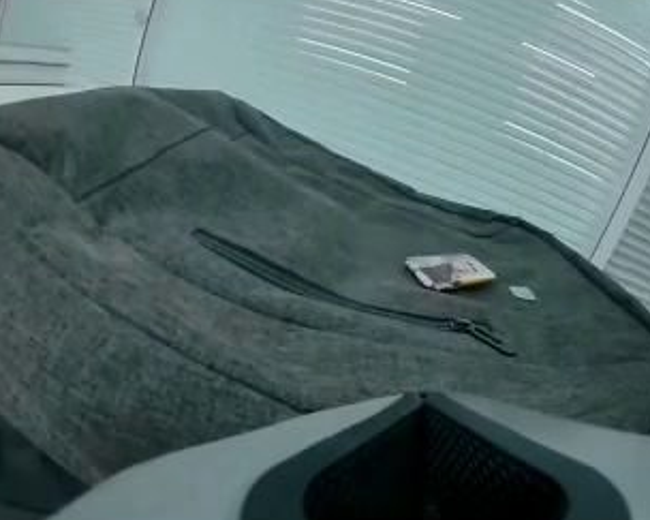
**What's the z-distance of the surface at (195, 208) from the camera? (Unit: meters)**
0.165 m

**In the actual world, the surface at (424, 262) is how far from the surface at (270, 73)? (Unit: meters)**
0.569 m

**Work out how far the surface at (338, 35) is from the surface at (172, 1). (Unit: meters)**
0.450 m

